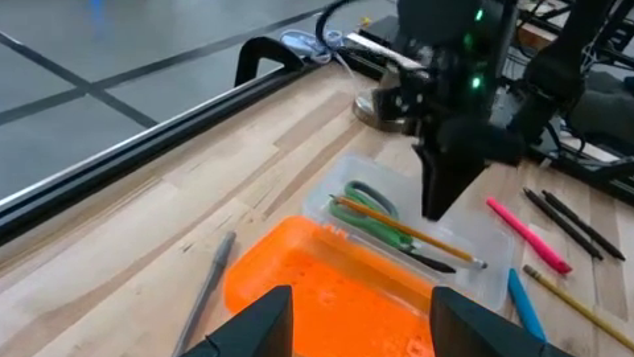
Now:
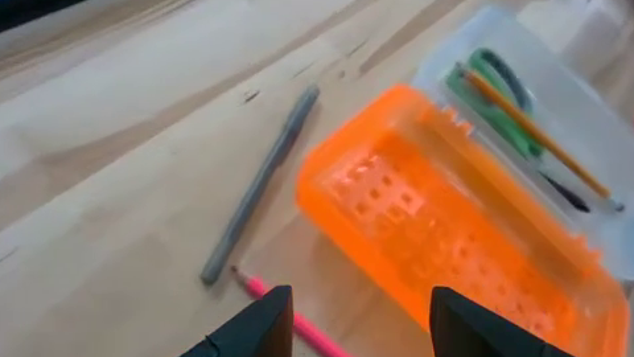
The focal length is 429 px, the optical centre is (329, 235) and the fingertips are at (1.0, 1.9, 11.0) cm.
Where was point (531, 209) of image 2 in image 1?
[406, 279]
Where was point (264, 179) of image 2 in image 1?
[203, 299]
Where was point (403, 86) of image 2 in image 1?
[293, 217]
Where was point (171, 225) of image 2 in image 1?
[139, 343]
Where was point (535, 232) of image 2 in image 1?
[418, 295]
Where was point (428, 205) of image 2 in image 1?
[331, 294]
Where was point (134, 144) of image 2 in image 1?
[107, 294]
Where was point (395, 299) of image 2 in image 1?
out of view
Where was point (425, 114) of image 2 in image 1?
[313, 232]
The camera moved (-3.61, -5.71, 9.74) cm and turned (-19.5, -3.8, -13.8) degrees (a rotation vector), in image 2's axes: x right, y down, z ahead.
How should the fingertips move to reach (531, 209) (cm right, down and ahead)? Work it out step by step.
In image 1: (406, 279)
Lens distortion: small
With the camera's turn undone = (406, 279) rotated by (19.5, 3.8, 13.8) degrees = (442, 153)
Disparity in x = 442 - 531 = -89 px
Pixels from centre = 442 - 329 = 113 px
Depth = (focal length * move right - pixels from centre * move ahead) / disparity = (429 * (-3.61) - 113 * 9.74) / (-89) = (-1548.69 - 1100.62) / (-89) = -2649.31 / (-89) = 29.8 cm
Right of the camera = (x - centre x) * depth / focal length = (531 - 329) * 29.8 / 429 = 14.0 cm
Down from the camera = (y - centre y) * depth / focal length = (209 - 235) * 29.8 / 429 = -1.8 cm
Offset = (right, down, depth) - fingertips = (14.0, -1.8, 29.8) - (1.0, 1.9, 11.0) = (13.0, -3.7, 18.8) cm
Between the fingers? no
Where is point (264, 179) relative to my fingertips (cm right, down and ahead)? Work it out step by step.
In image 1: (203, 299)
Lens distortion: small
With the camera's turn undone = (203, 299) rotated by (19.5, 3.8, 13.8) degrees = (237, 124)
Disparity in y = 124 - 179 = -55 px
Pixels from centre = 124 - 235 = -111 px
Depth = (focal length * move down - pixels from centre * move ahead) / disparity = (429 * (-5.71) - (-111) * 9.74) / (-55) = (-2449.59 - (-1081.14)) / (-55) = -1368.45 / (-55) = 24.9 cm
Right of the camera = (x - centre x) * depth / focal length = (264 - 329) * 24.9 / 429 = -3.8 cm
Down from the camera = (y - centre y) * depth / focal length = (179 - 235) * 24.9 / 429 = -3.3 cm
Offset = (right, down, depth) - fingertips = (-3.8, -3.3, 24.9) - (1.0, 1.9, 11.0) = (-4.8, -5.2, 13.9) cm
Between the fingers? no
